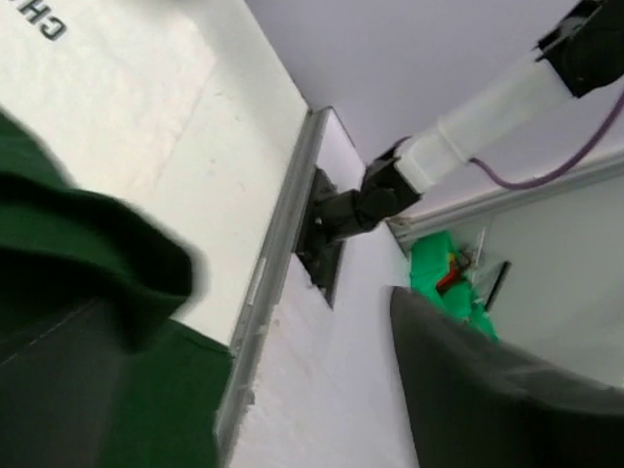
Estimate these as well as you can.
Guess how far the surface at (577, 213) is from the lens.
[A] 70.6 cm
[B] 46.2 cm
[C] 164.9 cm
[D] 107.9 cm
[D]

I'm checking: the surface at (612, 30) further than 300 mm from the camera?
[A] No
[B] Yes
[B]

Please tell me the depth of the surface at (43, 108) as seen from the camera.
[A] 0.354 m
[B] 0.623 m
[A]

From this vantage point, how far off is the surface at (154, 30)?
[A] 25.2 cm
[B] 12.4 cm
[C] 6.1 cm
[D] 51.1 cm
[D]

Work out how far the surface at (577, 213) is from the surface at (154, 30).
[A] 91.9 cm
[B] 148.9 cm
[A]

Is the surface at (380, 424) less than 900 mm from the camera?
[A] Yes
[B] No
[A]

